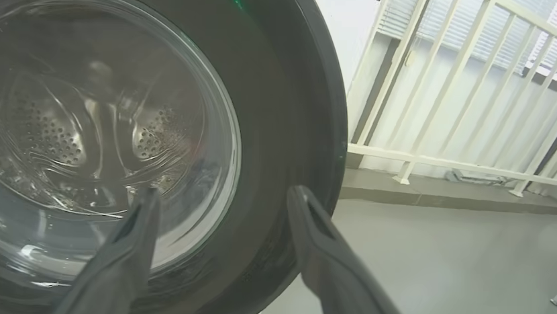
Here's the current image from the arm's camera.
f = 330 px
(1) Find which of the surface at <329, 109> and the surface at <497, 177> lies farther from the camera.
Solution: The surface at <497, 177>.
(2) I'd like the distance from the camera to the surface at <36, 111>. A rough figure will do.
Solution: About 33 cm.
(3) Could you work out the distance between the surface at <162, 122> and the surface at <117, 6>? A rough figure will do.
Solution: About 14 cm.
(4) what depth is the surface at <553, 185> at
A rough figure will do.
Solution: About 277 cm.
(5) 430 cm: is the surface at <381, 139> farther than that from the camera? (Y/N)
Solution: N.
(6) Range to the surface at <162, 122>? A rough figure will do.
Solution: About 38 cm.
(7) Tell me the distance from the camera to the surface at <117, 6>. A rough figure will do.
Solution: About 28 cm.
